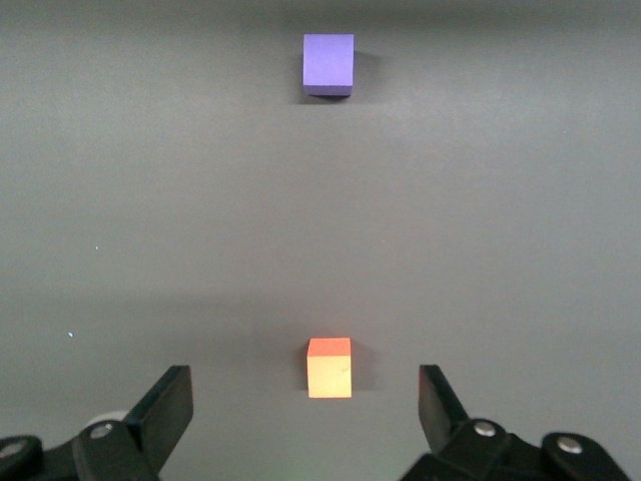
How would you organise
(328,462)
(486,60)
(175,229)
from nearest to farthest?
1. (486,60)
2. (175,229)
3. (328,462)

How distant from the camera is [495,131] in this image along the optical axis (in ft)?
1.742

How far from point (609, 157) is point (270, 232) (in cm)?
48.4

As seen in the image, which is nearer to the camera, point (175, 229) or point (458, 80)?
point (458, 80)

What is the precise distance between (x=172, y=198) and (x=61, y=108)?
203 mm

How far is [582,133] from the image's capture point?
1.725 feet

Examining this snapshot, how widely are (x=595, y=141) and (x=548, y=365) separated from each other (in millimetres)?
329

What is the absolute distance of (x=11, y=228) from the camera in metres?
0.584

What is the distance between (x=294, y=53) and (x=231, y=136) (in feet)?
0.469

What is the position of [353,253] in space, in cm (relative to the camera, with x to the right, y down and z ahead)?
(4.4, 1.6, 56.6)

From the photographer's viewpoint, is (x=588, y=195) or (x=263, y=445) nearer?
(x=588, y=195)

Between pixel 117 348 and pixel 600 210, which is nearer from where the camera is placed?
pixel 600 210

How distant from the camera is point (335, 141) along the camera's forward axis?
543 mm

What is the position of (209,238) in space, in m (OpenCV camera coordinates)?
(-0.167, -0.005, 0.573)

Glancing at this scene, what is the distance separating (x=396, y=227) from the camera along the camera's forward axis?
0.557 metres

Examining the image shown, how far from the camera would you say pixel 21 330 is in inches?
24.02

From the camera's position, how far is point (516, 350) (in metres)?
0.577

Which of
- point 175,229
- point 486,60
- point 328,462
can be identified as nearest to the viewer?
point 486,60

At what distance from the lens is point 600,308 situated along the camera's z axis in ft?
1.844

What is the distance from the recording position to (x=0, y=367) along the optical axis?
0.622m

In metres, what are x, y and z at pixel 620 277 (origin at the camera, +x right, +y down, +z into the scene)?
(0.429, 0.051, 0.554)

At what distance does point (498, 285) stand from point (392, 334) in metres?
0.171

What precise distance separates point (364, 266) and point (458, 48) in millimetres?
323
